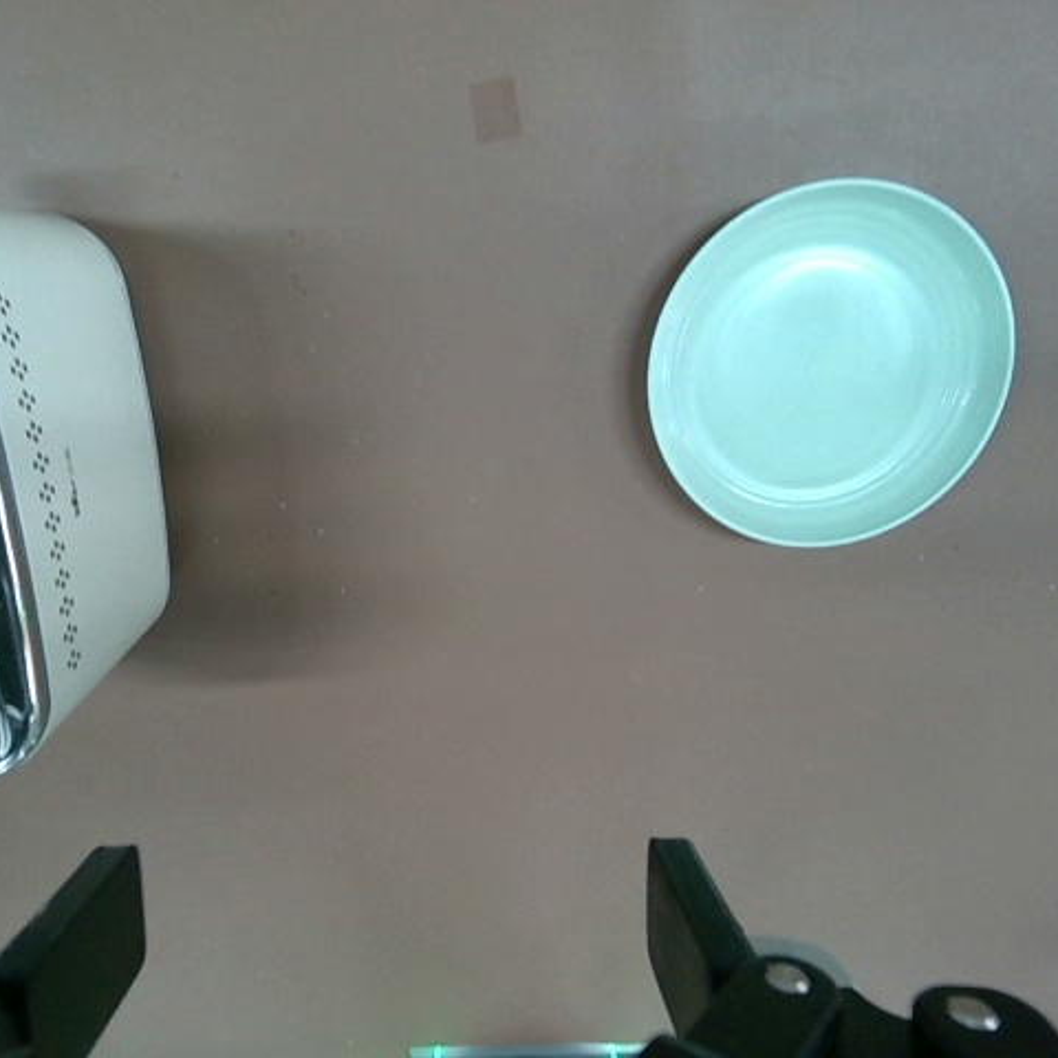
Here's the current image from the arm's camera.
What's the pale green plate's width? I need it in mm.
approx. 199mm
Can you tell how far the pale green plate is from the camera? I need it in mm.
approx. 479mm
